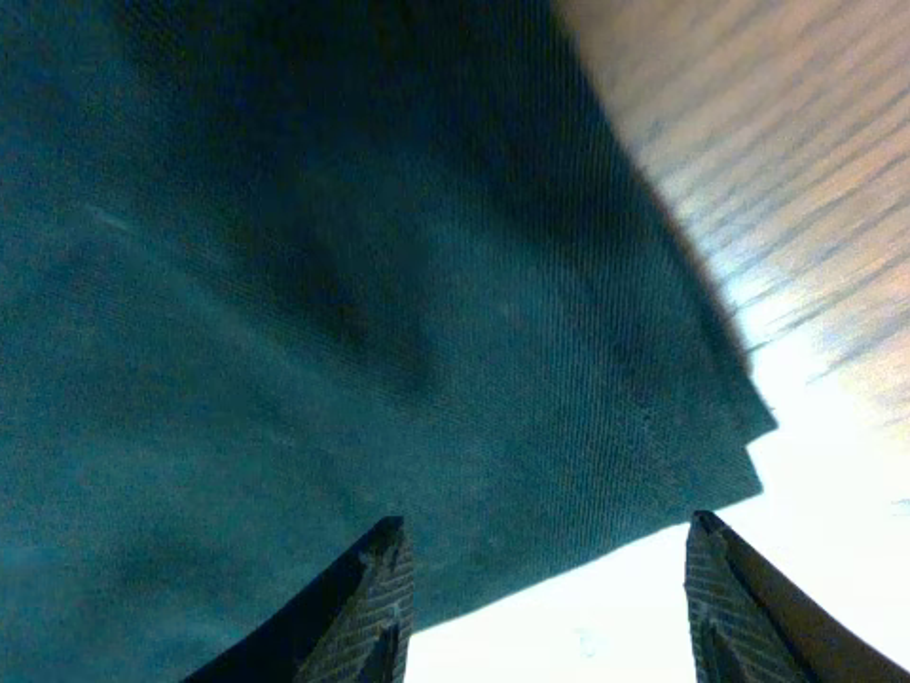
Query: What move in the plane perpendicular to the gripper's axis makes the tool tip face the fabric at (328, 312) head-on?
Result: Move 3.9 cm to the left and 2.9 cm up to align with the fabric at (328, 312).
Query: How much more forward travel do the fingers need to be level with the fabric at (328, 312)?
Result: About 3.2 cm along the axis.
